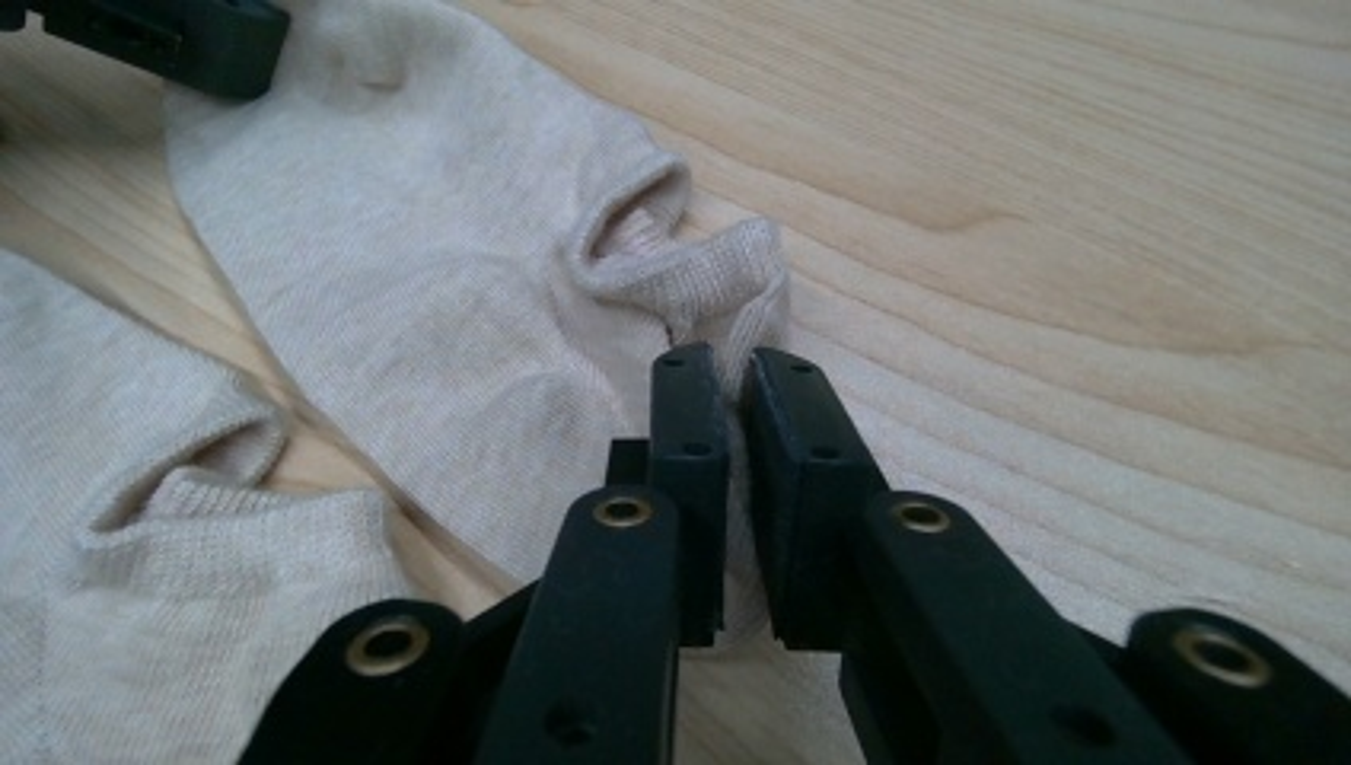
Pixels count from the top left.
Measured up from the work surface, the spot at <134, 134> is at 0 mm.
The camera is 105 mm above the work surface.
